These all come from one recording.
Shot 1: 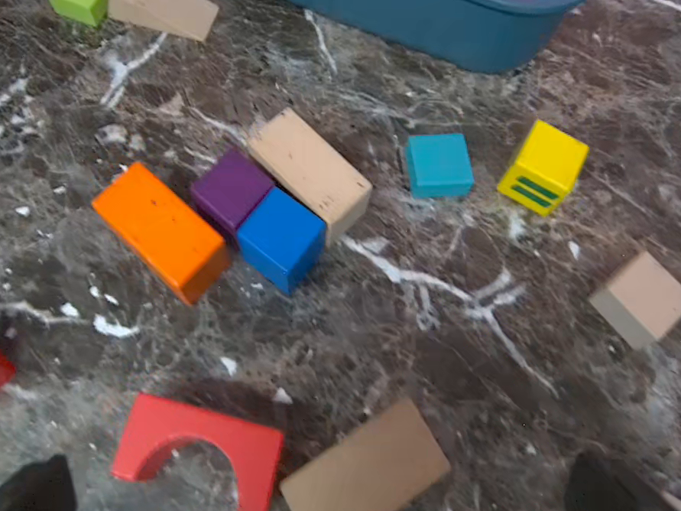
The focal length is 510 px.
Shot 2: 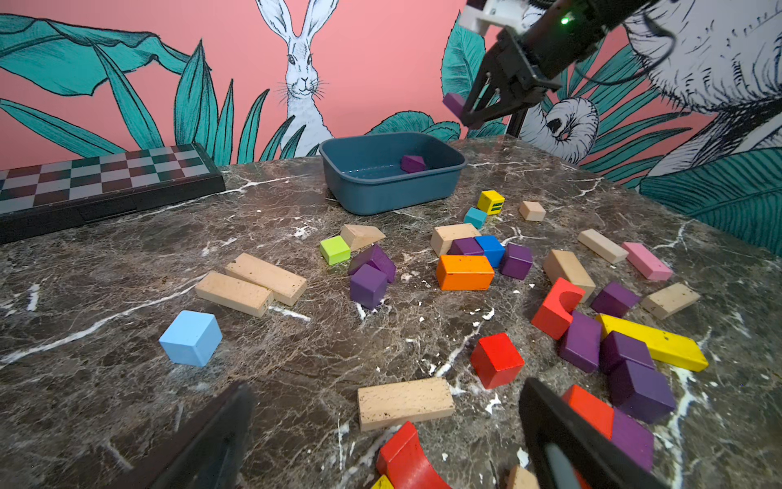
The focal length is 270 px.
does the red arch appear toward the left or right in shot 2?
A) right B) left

A

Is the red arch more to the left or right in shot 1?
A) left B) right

A

